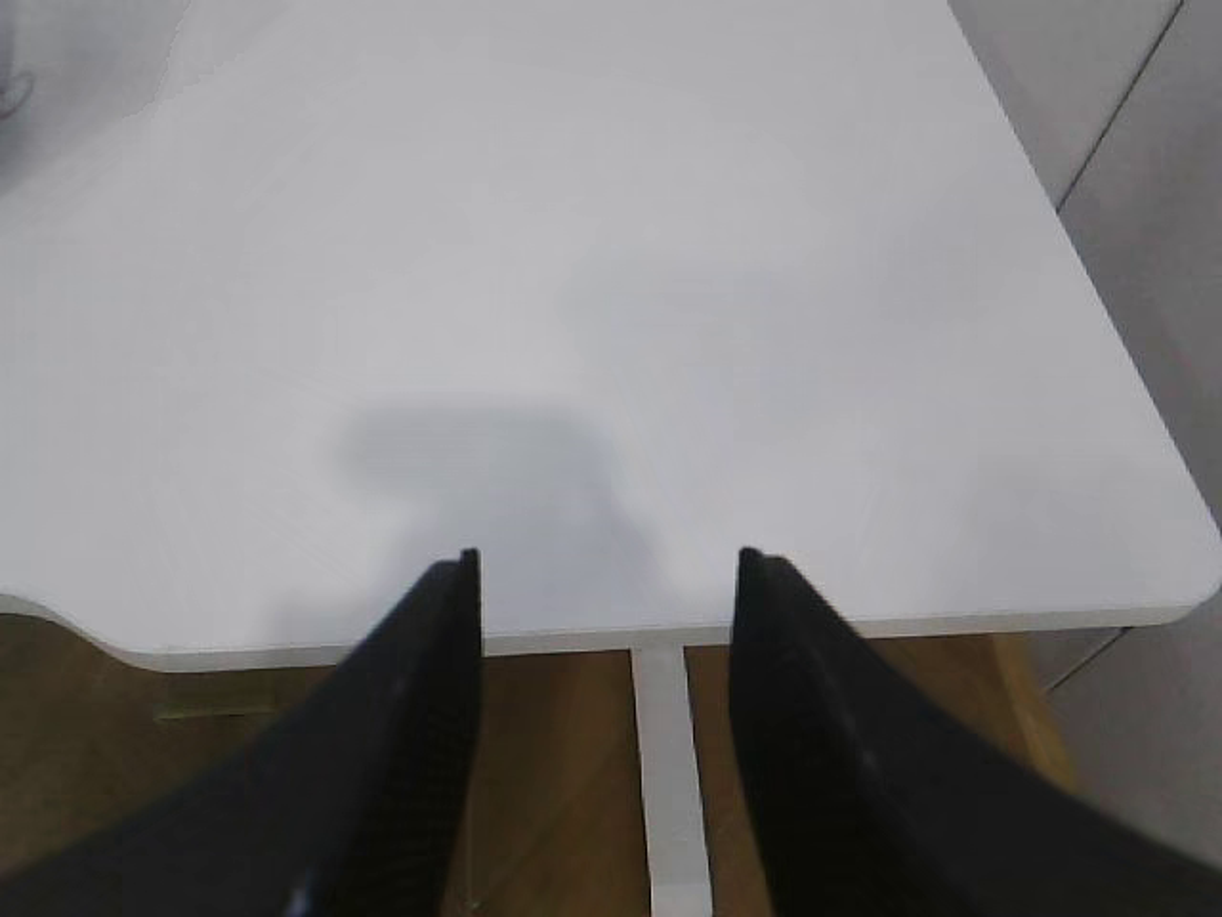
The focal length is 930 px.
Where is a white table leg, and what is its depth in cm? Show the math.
Location: (680, 889)
Endpoints: (641, 785), (698, 780)
Size in pixels = sqrt((698 - 641)^2 + (785 - 780)^2) = 57 px
Physical size: about 6.4 cm
Depth = focal length * physical size / size in pixels = 930 * 6.4 / 57 = 104.4 cm
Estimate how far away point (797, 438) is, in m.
0.381
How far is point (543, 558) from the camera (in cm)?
34.2
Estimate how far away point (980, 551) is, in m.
0.359
